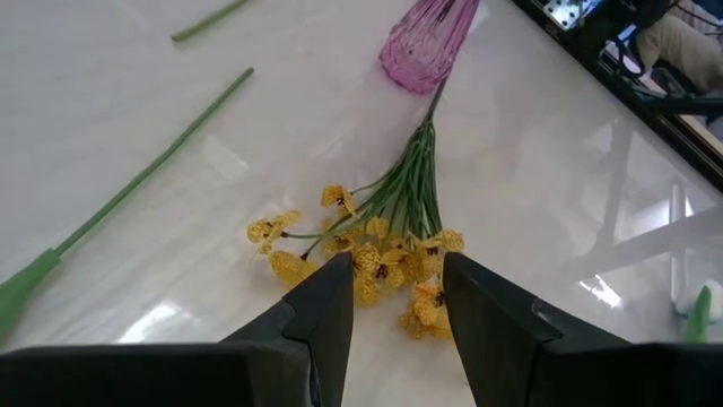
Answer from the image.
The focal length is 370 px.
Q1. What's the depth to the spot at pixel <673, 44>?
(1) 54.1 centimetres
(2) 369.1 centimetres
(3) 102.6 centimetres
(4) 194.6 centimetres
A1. 4

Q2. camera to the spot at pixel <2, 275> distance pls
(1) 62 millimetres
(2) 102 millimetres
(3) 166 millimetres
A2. 3

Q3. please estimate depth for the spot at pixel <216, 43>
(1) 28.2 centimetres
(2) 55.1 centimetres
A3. 1

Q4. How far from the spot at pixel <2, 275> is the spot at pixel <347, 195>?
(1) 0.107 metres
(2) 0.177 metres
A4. 2

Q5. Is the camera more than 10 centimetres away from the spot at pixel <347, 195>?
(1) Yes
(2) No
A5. 1

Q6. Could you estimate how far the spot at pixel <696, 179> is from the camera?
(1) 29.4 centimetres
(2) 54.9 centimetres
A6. 2

